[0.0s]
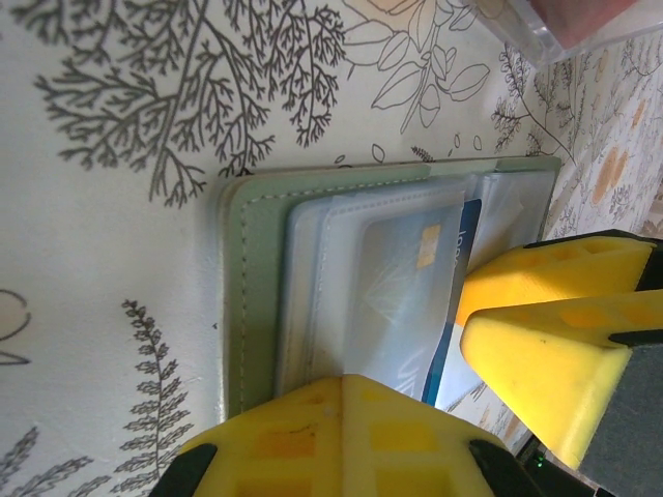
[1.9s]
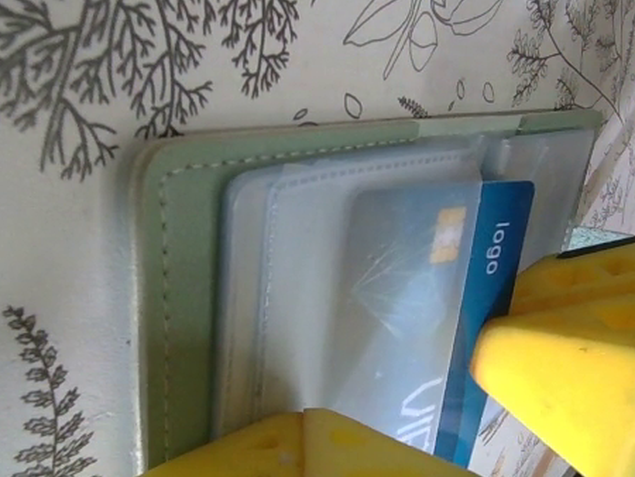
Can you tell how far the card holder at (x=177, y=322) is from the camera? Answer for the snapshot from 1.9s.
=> 7.3 centimetres
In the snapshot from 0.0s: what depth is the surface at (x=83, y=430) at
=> 6.1 centimetres
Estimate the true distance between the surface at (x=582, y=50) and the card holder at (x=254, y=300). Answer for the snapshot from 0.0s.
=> 12.4 centimetres
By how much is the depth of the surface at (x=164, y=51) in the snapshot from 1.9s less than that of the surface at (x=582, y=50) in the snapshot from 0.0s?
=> 6.0 centimetres
